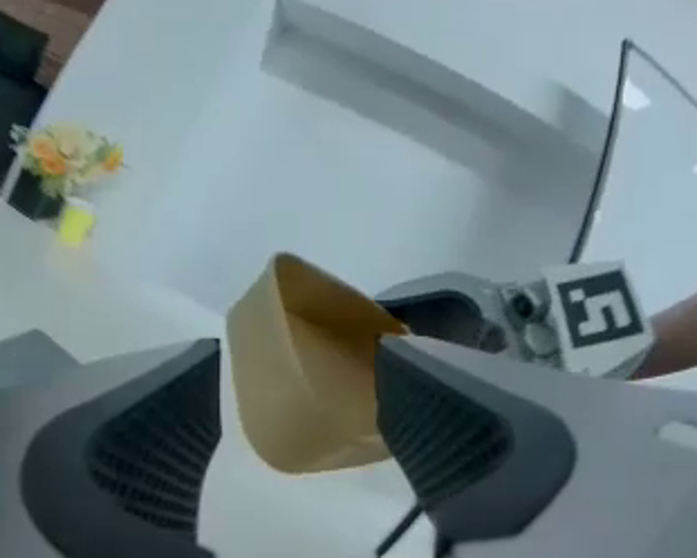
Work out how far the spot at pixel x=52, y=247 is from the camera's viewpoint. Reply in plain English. The depth of the spot at pixel x=52, y=247 is 47.9 centimeters.
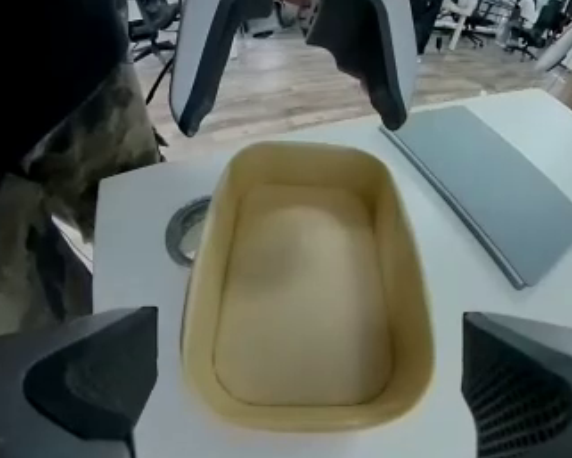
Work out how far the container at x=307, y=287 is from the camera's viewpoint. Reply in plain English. The depth of the container at x=307, y=287 is 17.3 centimeters.
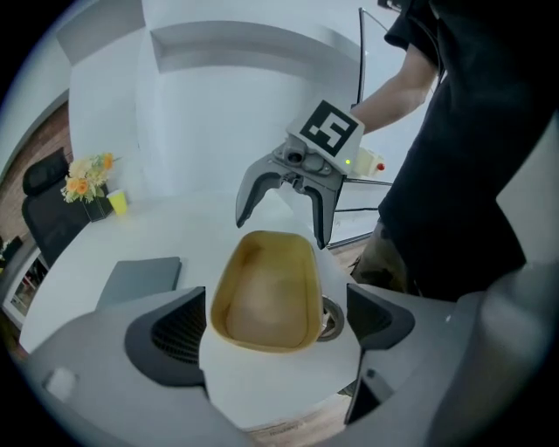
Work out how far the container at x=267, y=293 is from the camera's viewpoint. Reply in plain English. The depth of the container at x=267, y=293 is 17.6 centimeters.
